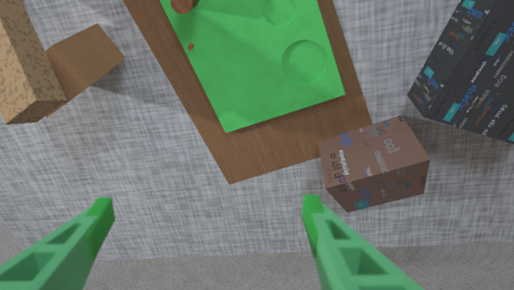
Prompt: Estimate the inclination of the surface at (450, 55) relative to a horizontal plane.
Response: 90 deg

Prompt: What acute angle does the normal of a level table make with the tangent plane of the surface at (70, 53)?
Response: 0 deg

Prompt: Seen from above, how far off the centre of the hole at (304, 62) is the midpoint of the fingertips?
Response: 8cm

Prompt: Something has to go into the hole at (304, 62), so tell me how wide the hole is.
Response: 5cm

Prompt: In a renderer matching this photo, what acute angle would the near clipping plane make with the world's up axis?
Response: 58 deg

